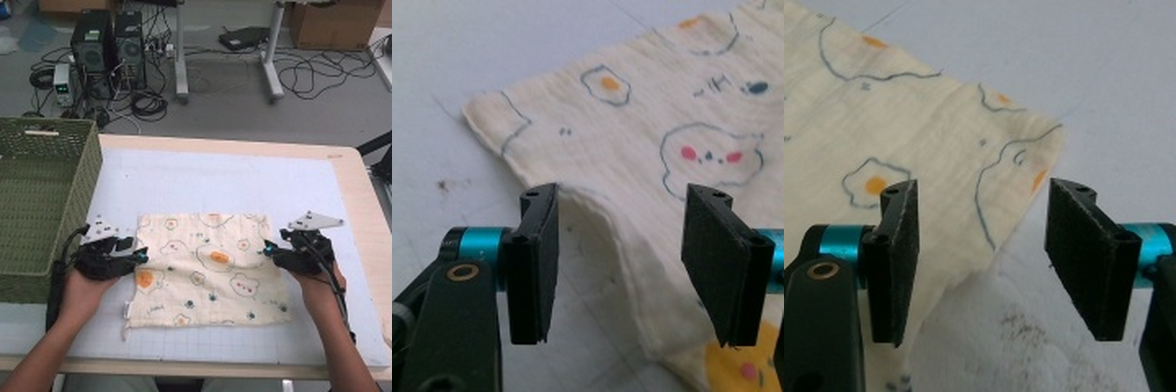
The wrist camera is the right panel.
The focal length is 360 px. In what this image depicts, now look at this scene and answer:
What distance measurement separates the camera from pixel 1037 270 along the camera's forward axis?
0.146 meters

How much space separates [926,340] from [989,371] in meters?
0.024

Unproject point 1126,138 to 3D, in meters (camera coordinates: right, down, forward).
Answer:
(0.075, -0.030, 0.192)

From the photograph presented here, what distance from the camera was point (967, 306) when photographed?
13.4 centimetres

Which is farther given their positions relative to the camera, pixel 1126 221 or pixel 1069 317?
pixel 1126 221

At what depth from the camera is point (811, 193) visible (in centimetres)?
15.0

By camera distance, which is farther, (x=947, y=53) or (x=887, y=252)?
(x=947, y=53)

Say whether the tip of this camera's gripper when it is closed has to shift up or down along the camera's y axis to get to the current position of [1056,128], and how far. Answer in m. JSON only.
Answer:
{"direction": "up", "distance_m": 0.042}

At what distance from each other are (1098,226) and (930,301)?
0.078 meters

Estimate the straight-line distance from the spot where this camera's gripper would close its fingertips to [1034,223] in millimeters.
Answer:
51

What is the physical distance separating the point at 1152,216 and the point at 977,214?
0.260ft

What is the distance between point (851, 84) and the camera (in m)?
0.189

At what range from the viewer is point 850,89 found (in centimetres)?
18.7

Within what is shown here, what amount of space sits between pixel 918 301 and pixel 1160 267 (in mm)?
88

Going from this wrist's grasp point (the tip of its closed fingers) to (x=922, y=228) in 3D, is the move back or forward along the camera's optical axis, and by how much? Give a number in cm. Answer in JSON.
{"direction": "forward", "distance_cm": 3.6}

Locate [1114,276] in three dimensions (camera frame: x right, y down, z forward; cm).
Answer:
(2.7, 1.6, 7.3)

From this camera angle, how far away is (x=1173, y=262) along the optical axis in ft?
0.237

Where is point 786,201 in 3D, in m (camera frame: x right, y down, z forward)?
(-0.084, 0.002, 0.147)

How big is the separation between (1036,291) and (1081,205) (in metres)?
0.064

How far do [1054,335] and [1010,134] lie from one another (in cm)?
9.7

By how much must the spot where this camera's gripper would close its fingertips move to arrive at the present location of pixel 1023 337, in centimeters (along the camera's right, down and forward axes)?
(1.7, 4.5, 1.8)

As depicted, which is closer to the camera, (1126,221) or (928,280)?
(928,280)

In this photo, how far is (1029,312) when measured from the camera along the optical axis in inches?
5.36

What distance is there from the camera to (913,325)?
5.02 inches

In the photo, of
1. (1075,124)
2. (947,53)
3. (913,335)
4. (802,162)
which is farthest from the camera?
(947,53)

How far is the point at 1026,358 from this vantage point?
5.02 inches

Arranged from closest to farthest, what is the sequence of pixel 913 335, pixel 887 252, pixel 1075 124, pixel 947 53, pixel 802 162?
pixel 887 252 < pixel 913 335 < pixel 802 162 < pixel 1075 124 < pixel 947 53
